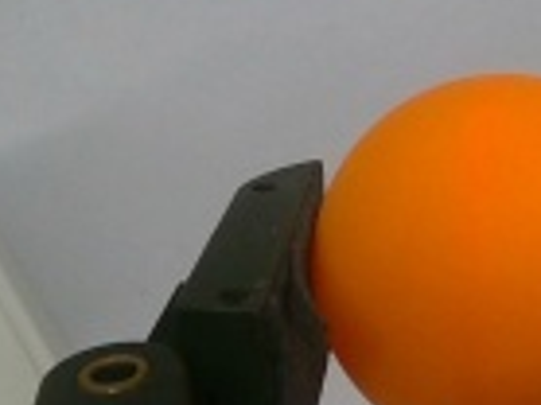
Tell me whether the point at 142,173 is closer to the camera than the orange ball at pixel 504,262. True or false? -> False.
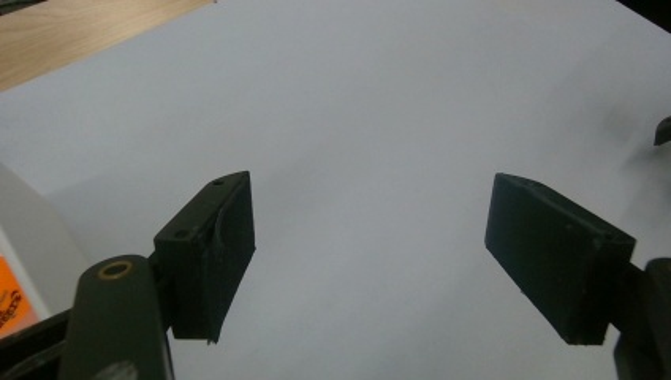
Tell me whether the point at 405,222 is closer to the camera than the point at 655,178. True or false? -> True.
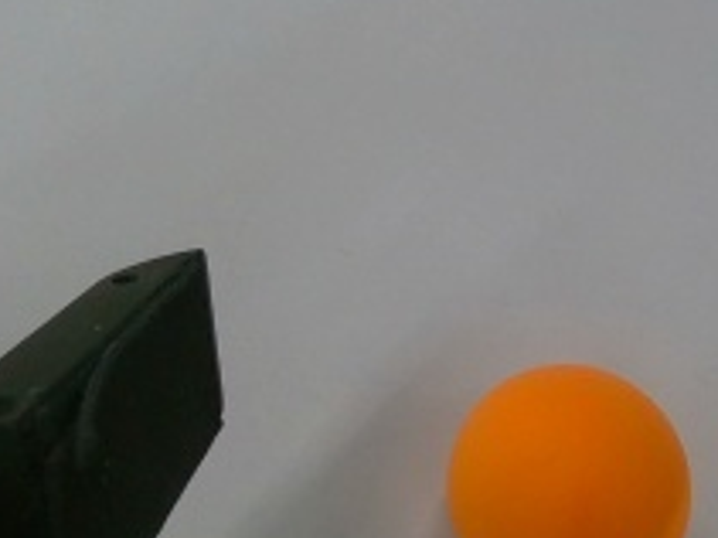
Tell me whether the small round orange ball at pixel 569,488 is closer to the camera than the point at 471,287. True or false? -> True.
